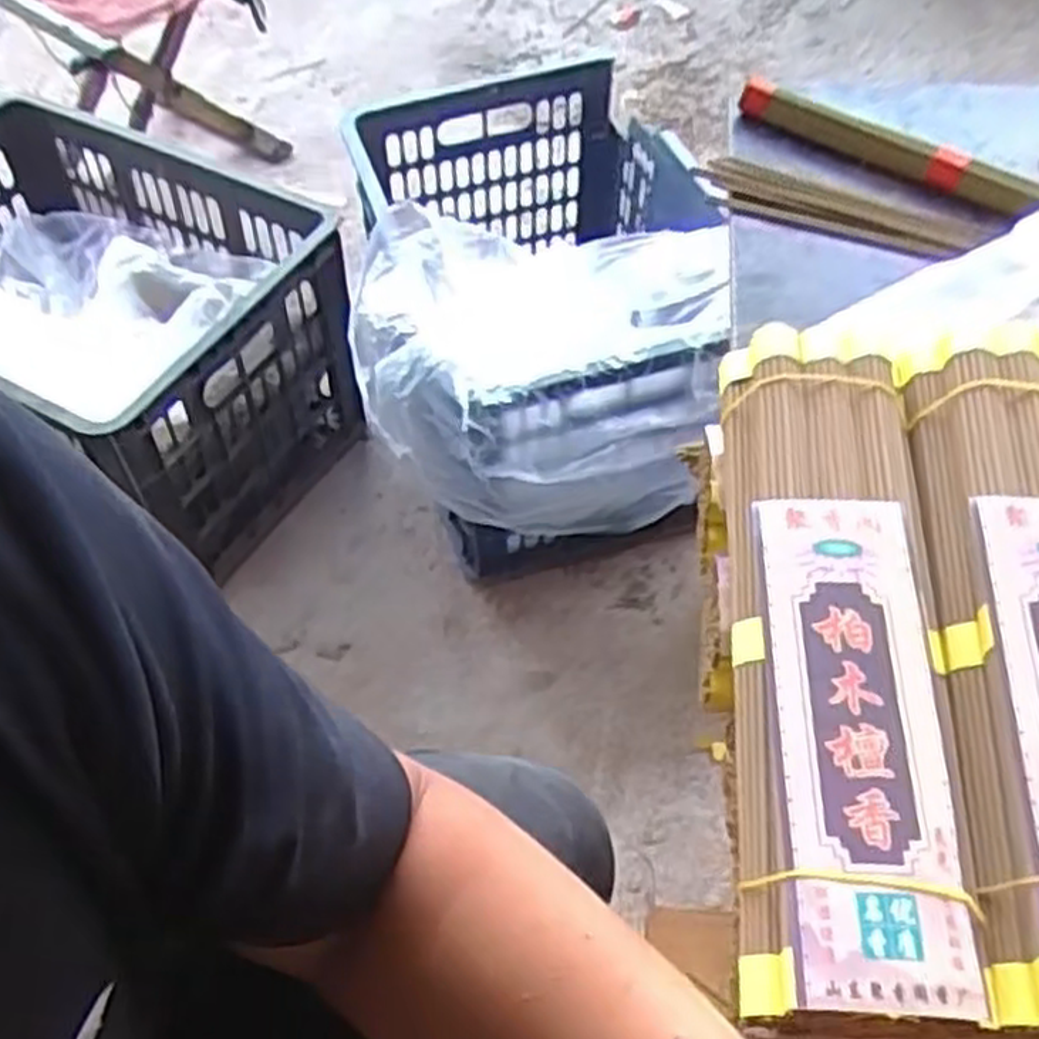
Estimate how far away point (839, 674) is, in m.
0.397
